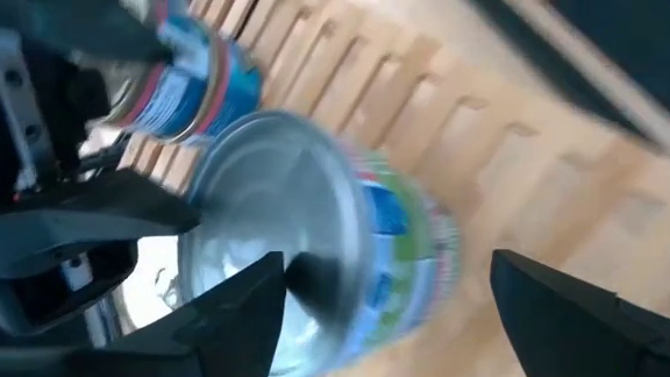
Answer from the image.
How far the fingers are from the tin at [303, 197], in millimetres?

34 millimetres, roughly.

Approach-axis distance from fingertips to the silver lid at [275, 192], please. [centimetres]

Looks like 1.8 centimetres.

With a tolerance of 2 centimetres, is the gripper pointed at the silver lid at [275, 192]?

no

